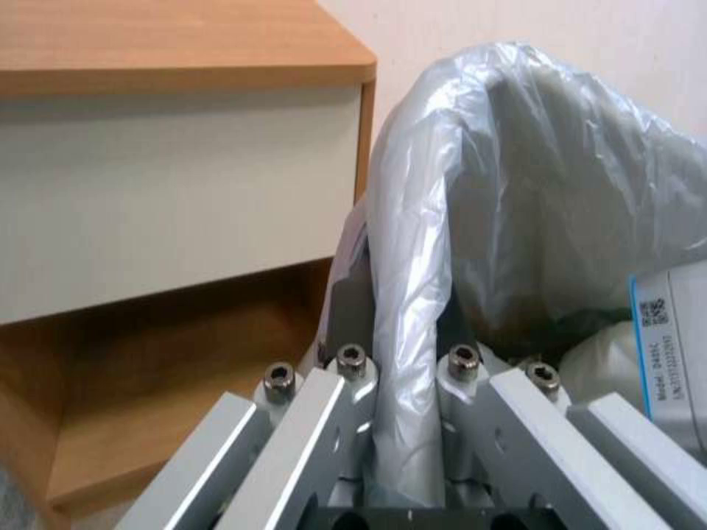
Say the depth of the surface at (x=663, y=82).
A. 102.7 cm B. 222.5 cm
A.
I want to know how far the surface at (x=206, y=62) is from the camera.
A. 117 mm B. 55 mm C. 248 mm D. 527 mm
C.
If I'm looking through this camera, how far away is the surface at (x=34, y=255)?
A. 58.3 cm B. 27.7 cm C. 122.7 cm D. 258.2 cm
B.
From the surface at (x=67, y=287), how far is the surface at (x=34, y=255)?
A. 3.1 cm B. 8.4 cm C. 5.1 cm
A.
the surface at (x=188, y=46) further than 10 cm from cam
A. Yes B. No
A.
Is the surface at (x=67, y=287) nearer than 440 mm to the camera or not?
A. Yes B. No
A.
